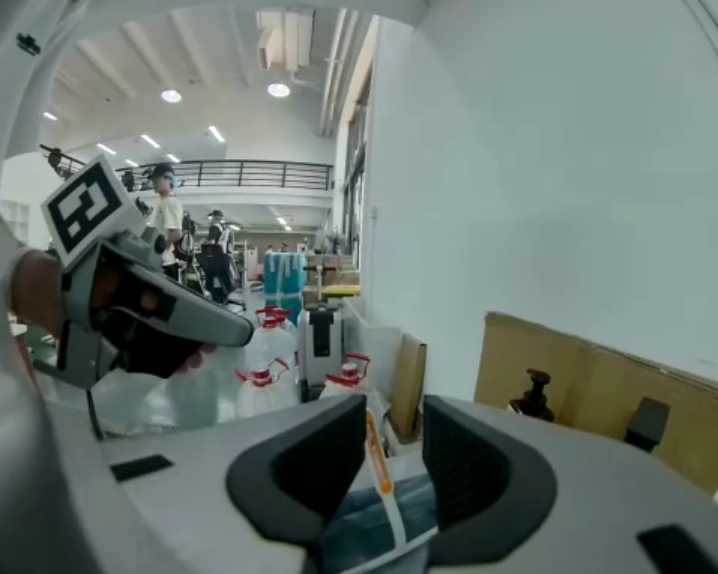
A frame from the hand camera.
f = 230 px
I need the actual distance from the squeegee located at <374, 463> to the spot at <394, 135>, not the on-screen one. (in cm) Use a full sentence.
A string stretched from the squeegee located at <374, 463> to the spot at <394, 135> would measure 168.6 centimetres.
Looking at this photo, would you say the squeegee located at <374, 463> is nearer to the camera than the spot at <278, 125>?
Yes.
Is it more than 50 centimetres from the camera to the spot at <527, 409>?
No.
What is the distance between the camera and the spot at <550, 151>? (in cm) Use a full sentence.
From the look of it, the spot at <550, 151> is 35.2 centimetres from the camera.
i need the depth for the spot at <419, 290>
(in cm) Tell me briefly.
The depth at the spot at <419, 290> is 100.7 centimetres.
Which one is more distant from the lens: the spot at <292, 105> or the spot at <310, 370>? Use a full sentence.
Between the spot at <292, 105> and the spot at <310, 370>, the more distant from the lens is the spot at <292, 105>.
